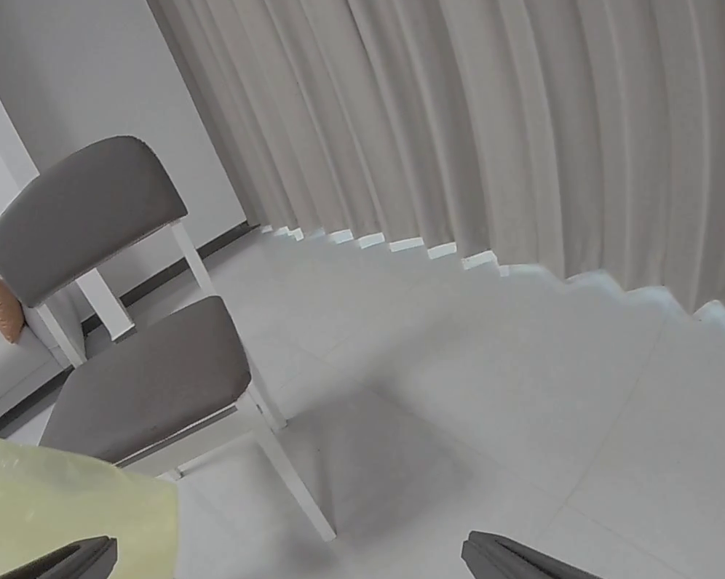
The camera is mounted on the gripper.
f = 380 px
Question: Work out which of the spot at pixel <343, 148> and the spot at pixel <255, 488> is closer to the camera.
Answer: The spot at pixel <255, 488>.

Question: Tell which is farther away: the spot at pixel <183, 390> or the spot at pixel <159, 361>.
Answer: The spot at pixel <159, 361>.

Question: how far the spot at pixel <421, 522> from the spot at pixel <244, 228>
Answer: About 252.9 cm.

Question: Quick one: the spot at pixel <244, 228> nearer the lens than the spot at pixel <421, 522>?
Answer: No.

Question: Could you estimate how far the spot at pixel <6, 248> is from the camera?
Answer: About 51.8 cm.

